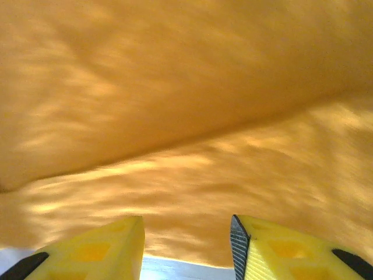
finger-to-cloth at pixel (x=186, y=116) gap (cm) ... 8.0
